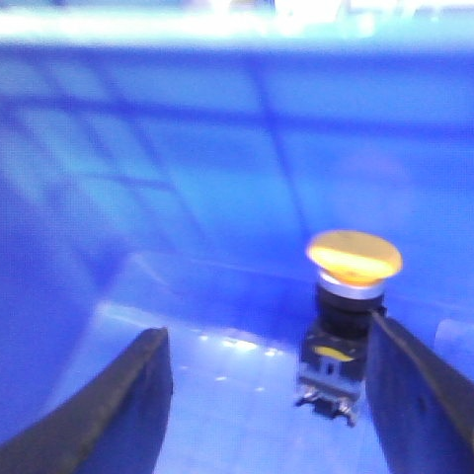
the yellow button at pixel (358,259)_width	3.8 cm
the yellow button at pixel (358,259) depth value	20.0 cm
